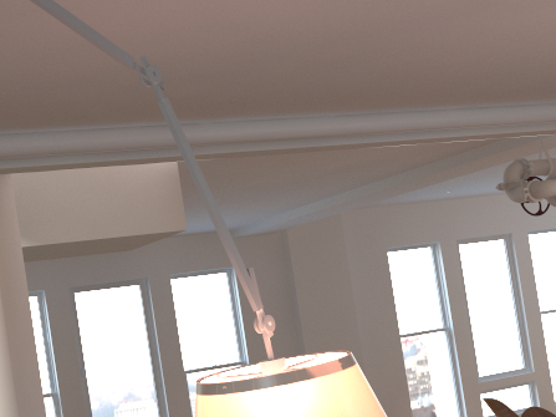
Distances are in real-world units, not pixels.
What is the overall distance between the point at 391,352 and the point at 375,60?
9.47 metres

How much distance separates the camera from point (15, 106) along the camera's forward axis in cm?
288

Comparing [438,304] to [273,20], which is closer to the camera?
[273,20]

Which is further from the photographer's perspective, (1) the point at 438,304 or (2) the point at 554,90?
(1) the point at 438,304

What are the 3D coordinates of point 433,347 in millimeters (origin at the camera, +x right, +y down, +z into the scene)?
(1776, 1596, 12612)

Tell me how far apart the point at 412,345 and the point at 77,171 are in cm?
735

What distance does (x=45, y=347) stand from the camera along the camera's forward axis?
10477 millimetres

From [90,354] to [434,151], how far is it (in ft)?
14.7

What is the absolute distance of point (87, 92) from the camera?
2.86 meters

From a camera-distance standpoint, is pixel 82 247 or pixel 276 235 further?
pixel 276 235

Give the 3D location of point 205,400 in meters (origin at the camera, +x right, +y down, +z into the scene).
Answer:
(-0.10, 0.26, 1.48)

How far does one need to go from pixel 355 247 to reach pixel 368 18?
31.9 ft

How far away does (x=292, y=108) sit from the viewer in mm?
3515

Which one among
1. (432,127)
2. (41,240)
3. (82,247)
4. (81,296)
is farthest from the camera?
(81,296)

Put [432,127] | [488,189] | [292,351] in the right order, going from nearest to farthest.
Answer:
[432,127], [292,351], [488,189]

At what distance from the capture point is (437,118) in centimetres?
391

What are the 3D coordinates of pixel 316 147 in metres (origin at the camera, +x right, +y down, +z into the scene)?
(0.13, -0.21, 3.87)

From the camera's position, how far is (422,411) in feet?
40.7

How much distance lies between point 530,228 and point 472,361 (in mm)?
1867

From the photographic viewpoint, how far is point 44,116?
10.00ft

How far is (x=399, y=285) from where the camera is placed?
12.6 m

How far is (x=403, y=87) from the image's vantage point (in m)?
3.46

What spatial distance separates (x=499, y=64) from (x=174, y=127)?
2.07 metres
